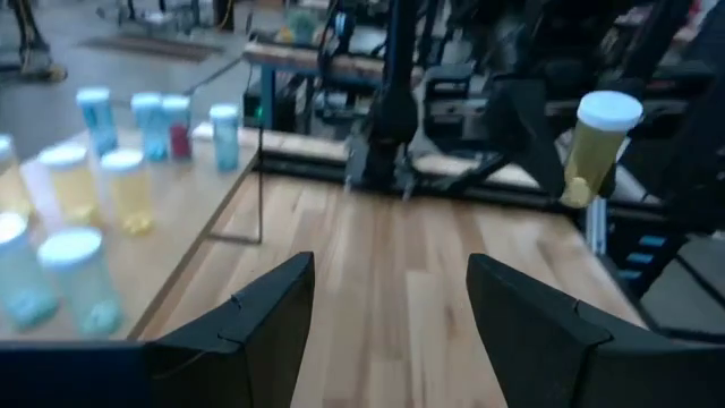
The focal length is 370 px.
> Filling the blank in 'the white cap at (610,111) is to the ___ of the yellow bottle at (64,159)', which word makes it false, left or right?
left
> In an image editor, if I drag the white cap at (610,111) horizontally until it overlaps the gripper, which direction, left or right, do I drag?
left
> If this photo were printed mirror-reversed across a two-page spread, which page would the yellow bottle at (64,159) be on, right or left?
right
